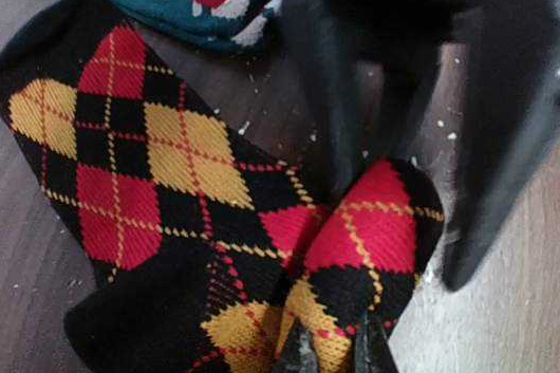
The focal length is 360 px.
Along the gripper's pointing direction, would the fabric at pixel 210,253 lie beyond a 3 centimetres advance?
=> No
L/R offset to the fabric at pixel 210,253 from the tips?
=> Left by 4.0 centimetres
